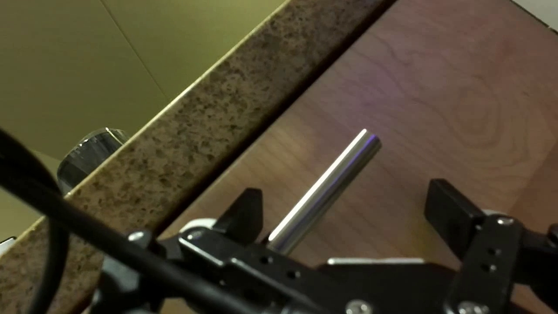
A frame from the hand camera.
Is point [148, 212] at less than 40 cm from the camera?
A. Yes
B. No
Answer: A. Yes
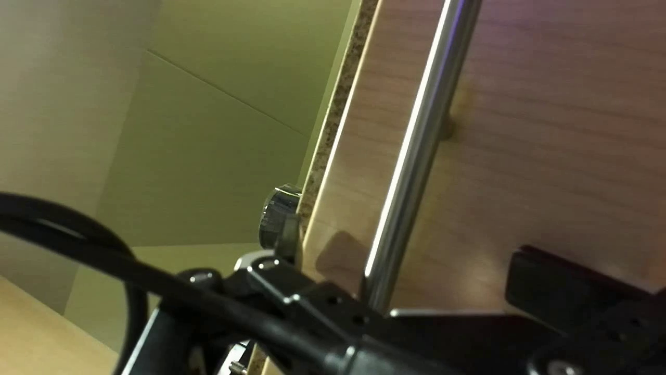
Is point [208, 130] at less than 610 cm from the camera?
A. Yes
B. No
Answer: A. Yes
